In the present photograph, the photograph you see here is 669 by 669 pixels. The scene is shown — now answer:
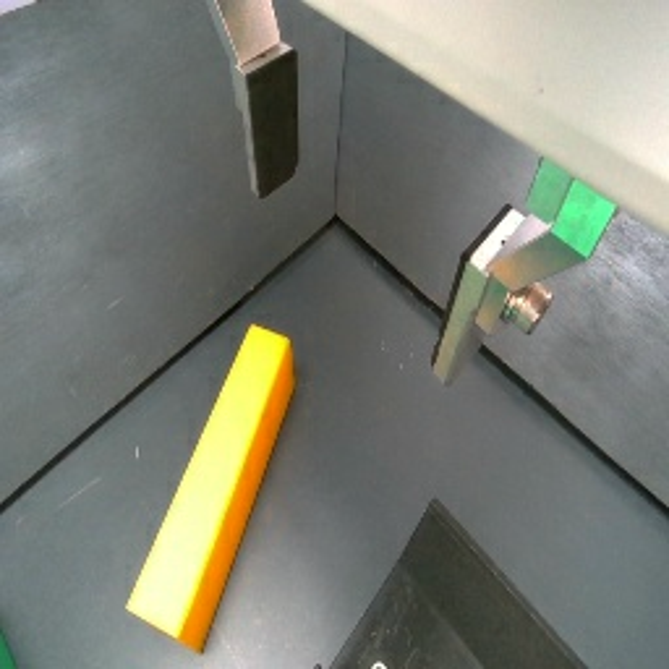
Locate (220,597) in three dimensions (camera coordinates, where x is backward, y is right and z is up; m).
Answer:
(-0.253, -0.066, -0.122)

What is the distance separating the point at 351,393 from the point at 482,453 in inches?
4.06

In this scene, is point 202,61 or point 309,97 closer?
point 202,61

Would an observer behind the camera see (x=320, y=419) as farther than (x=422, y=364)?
No

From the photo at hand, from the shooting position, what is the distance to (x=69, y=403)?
295 mm

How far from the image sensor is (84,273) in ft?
0.977

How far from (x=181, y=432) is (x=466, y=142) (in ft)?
0.958

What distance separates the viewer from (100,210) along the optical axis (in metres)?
0.301

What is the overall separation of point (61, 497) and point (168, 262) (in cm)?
15.0

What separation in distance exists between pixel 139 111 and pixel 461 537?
0.320 meters

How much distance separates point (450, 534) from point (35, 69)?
35.6 centimetres

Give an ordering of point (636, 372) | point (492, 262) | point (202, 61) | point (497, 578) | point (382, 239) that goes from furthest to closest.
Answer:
point (382, 239) → point (202, 61) → point (636, 372) → point (497, 578) → point (492, 262)

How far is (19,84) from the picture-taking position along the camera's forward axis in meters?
0.274

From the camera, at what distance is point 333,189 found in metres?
0.410

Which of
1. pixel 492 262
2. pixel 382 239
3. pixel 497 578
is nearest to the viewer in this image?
pixel 492 262

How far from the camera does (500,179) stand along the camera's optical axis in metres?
0.331

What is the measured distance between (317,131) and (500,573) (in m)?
0.319

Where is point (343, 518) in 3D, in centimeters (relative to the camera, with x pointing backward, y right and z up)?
(-28.1, 1.2, -9.4)

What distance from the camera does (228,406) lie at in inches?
10.39

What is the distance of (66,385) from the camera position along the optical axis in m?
0.294

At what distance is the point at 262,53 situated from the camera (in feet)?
0.424

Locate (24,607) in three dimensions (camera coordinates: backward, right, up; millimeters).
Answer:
(-255, -190, -127)

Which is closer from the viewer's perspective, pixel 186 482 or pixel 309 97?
pixel 186 482
